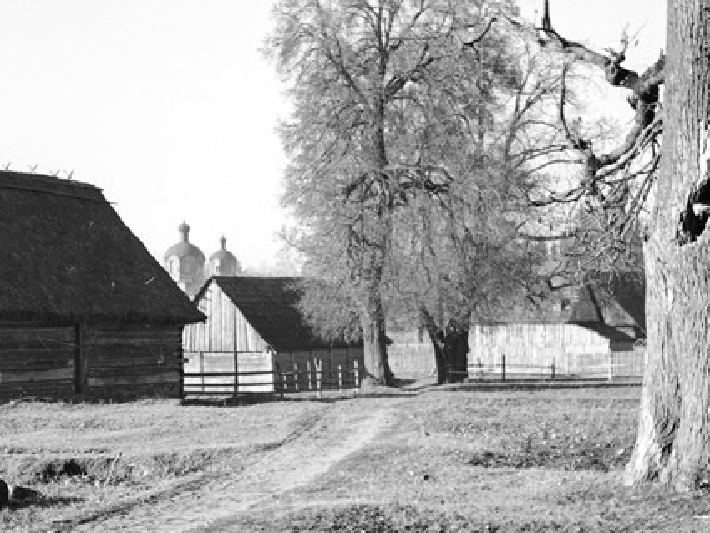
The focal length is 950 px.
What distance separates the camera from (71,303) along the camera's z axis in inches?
1119

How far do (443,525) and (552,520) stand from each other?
3.67ft

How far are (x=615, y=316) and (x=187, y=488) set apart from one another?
51.3 metres

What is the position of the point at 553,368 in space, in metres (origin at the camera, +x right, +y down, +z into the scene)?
(10.08, 5.22, 48.64)

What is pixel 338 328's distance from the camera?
112 feet

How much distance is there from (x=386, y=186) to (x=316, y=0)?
655 centimetres

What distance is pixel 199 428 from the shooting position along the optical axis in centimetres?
1935

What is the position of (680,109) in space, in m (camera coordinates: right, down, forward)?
(3.57, -1.71, 10.79)

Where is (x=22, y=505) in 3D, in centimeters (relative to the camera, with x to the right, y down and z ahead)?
(-455, 326, 1256)

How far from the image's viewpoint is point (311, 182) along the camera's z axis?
3162 centimetres

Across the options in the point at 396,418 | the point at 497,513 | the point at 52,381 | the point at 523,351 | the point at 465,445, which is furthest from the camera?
the point at 523,351

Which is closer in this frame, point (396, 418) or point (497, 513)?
point (497, 513)

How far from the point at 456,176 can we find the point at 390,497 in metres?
20.9

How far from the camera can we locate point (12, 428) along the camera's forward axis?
1996 centimetres

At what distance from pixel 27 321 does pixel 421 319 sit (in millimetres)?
13389

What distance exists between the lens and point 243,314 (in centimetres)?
4488

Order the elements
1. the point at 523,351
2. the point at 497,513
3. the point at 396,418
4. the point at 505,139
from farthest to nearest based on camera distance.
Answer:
the point at 523,351
the point at 505,139
the point at 396,418
the point at 497,513

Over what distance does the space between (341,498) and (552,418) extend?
8727 mm

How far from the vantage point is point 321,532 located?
9458 millimetres

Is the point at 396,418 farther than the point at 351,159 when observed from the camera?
No

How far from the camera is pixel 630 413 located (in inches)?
792

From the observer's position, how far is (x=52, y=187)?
111 feet

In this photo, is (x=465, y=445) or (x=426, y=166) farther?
(x=426, y=166)
